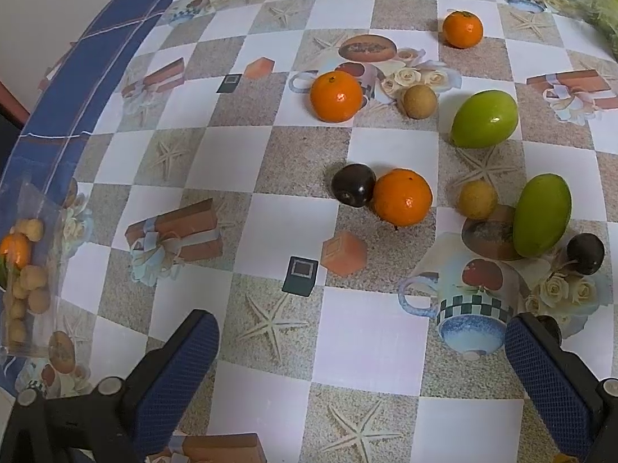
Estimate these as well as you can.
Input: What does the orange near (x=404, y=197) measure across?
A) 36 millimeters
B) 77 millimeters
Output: A)
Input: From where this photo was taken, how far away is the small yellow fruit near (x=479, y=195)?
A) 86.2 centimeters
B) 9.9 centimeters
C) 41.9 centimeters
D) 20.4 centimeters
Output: D)
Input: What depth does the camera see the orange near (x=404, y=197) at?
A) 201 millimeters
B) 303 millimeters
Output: A)
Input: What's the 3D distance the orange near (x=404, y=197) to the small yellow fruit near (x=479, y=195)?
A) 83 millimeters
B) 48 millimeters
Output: B)
